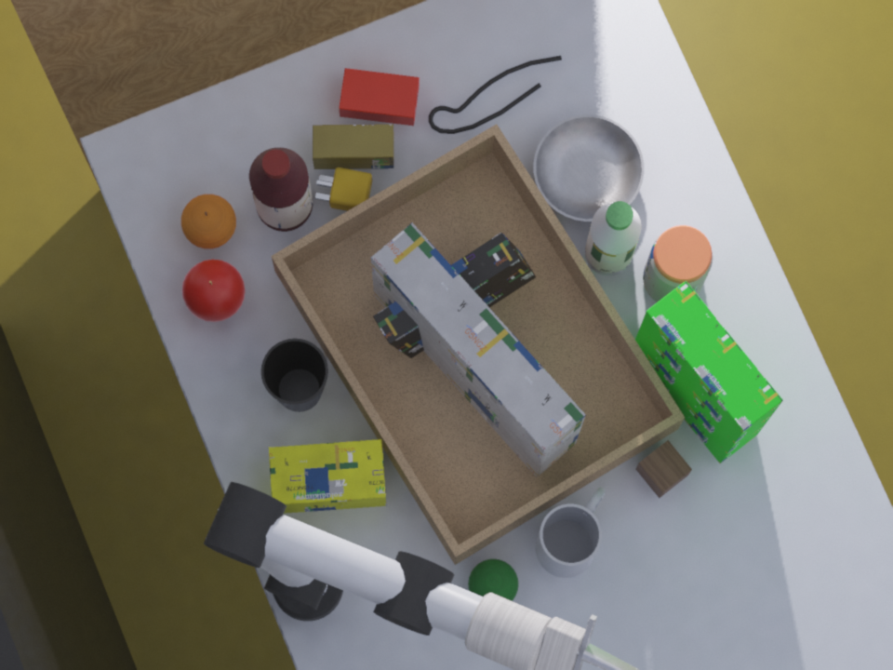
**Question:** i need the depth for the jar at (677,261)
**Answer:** 2.80 metres

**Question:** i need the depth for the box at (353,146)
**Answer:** 2.90 metres

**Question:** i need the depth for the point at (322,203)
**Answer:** 2.94 metres

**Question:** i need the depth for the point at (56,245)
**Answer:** 3.62 metres

